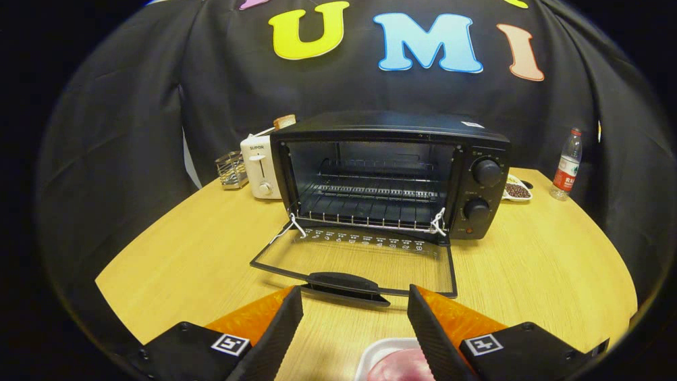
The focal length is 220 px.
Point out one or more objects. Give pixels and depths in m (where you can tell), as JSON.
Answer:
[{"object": "small clear holder", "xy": [232, 169]}, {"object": "black toaster oven", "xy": [394, 176]}, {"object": "water bottle", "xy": [566, 167]}, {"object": "white toaster", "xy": [259, 167], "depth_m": 0.453}, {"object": "door handle", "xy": [343, 286], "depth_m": 0.219}, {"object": "wooden table", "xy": [551, 270]}]

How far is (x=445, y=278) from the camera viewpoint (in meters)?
0.247

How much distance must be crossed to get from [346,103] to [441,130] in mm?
498

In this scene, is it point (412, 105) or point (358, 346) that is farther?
point (412, 105)

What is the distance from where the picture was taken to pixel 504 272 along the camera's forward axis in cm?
22.6

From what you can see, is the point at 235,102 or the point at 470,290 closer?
the point at 470,290

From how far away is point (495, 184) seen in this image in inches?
9.18

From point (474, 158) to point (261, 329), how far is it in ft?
0.933

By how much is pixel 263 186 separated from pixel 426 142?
0.358 m

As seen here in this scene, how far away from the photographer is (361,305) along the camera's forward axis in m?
0.228

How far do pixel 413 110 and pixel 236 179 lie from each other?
1.953 ft

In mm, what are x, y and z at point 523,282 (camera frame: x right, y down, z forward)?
(263, 151, 196)

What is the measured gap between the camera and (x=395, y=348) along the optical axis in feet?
0.529

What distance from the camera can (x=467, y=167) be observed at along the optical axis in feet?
0.785

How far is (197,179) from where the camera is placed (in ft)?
2.943

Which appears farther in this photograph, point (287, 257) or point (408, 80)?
point (408, 80)

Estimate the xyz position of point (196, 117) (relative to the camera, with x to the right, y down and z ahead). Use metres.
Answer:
(-0.655, -0.383, 0.776)

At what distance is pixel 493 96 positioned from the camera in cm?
51.6
